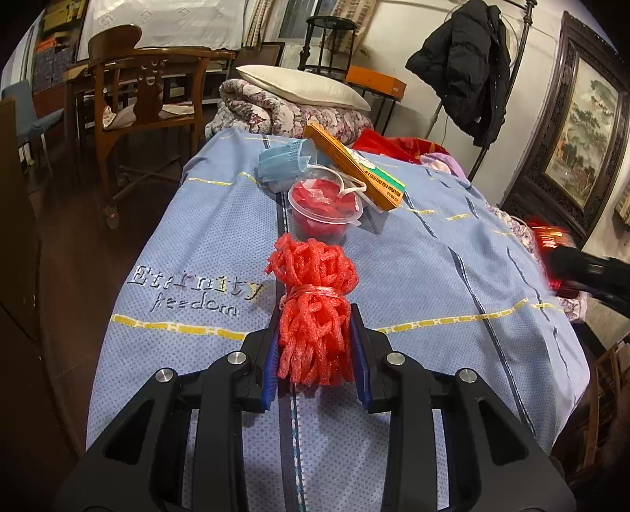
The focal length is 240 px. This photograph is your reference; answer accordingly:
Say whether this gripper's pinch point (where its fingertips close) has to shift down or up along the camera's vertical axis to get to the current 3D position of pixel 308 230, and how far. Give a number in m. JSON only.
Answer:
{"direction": "up", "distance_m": 0.050}

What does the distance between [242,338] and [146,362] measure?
0.052 metres

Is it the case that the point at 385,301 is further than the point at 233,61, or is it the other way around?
the point at 233,61

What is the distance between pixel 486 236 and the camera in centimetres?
26.8

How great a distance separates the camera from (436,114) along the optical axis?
1118 millimetres

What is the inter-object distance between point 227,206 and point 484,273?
25.4 cm

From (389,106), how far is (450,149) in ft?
1.726

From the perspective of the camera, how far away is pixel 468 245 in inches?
9.43

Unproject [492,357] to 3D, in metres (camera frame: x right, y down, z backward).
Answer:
(0.132, 0.078, -0.132)

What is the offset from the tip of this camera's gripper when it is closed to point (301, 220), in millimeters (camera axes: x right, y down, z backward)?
(-10, -57, -40)

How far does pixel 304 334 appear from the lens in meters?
0.095

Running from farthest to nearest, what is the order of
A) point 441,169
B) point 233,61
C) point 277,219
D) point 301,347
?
1. point 233,61
2. point 441,169
3. point 277,219
4. point 301,347

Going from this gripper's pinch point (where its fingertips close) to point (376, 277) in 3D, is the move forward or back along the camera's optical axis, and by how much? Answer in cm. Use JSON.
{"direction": "forward", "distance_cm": 3.9}

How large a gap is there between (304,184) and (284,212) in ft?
0.103

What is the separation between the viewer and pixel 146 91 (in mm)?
505

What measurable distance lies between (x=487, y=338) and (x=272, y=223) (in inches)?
7.68

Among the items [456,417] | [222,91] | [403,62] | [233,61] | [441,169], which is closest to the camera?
[456,417]

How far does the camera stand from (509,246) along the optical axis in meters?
0.283

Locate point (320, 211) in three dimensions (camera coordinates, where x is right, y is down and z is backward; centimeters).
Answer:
(0.3, -2.8, -16.8)

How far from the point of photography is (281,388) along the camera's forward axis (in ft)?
0.323

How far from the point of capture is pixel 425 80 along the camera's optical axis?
2.251 feet

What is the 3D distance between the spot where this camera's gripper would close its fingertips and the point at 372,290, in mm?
49

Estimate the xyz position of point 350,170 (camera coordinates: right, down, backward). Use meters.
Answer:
(0.029, -0.068, -0.193)

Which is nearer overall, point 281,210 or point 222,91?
point 281,210

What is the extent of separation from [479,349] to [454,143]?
1512 millimetres

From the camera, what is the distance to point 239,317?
12.1 cm

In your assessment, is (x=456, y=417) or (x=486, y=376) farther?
(x=486, y=376)
